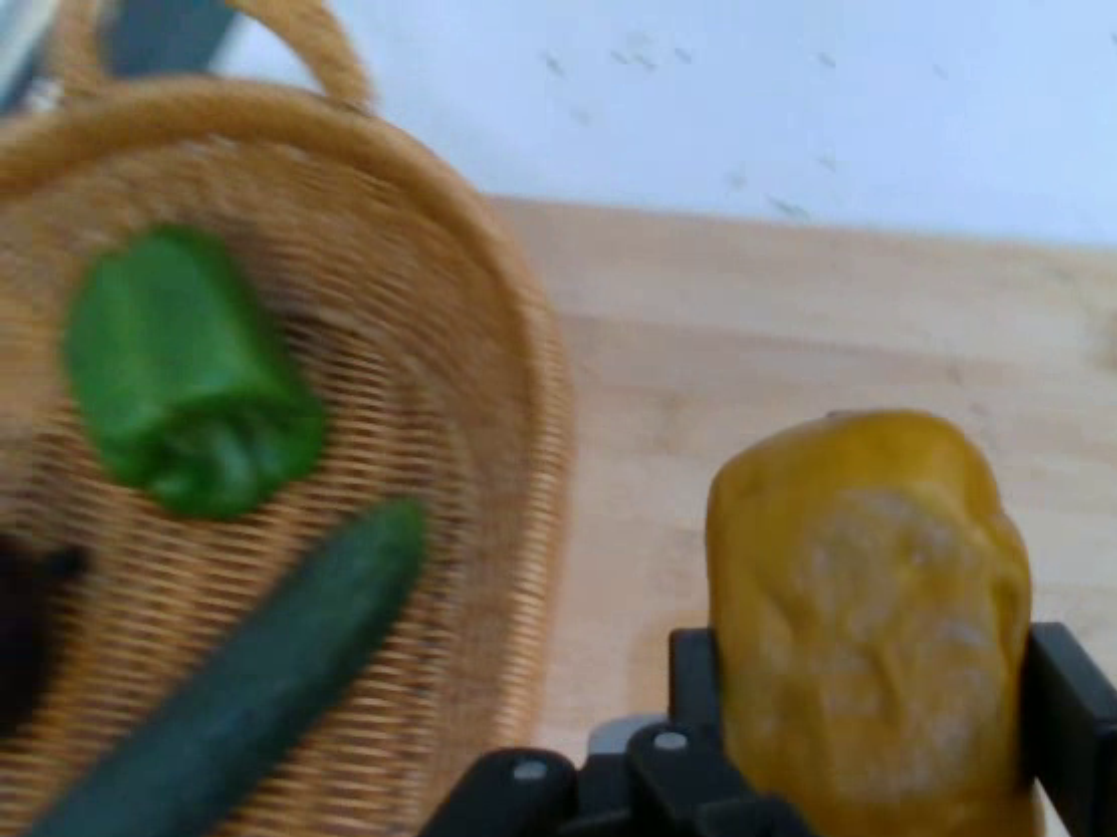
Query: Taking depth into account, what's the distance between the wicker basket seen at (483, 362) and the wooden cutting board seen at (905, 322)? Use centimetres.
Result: In the real scene, the wicker basket and the wooden cutting board are separated by 14.1 cm, point to point.
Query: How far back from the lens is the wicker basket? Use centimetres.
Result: The camera's distance to the wicker basket comes out to 40.4 cm.
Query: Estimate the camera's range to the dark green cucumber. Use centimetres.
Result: The dark green cucumber sits 34.0 cm from the camera.
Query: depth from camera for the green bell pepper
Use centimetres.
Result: The green bell pepper lies at roughly 36.1 cm from the camera.
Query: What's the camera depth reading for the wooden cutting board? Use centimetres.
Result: In this image, the depth of the wooden cutting board is roughly 40.6 cm.
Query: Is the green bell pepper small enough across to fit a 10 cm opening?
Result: Yes.
